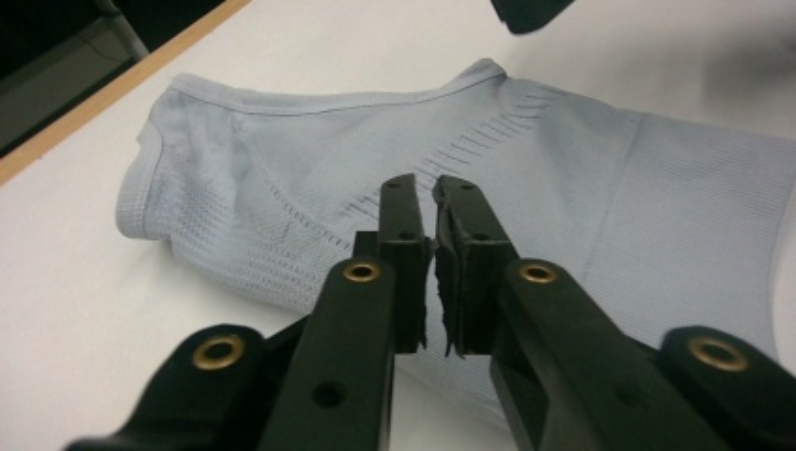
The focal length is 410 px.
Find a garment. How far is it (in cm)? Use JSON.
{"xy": [639, 198], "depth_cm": 15.8}
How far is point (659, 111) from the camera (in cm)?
21.7
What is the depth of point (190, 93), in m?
0.242
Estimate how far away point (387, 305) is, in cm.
6.5
